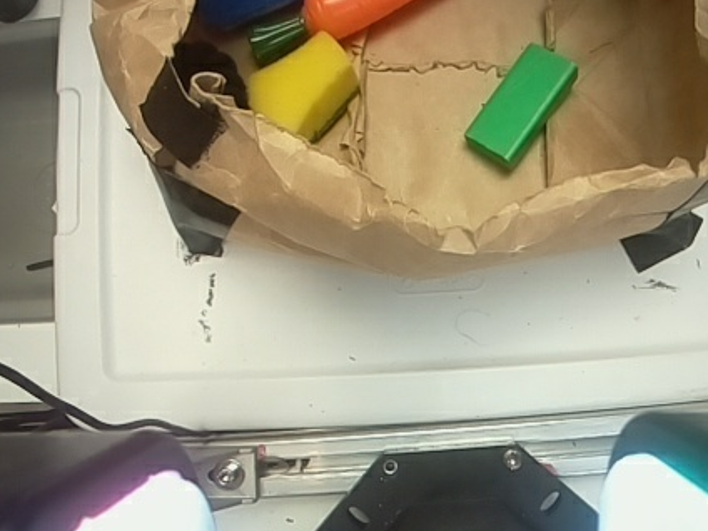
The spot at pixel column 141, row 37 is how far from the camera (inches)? 7.5
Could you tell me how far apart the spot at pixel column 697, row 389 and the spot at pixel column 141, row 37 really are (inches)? 11.9
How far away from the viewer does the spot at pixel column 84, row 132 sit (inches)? 12.1
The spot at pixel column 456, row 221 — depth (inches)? 11.4
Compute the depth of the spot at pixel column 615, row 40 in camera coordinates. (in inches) 11.4
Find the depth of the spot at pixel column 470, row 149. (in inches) 11.6
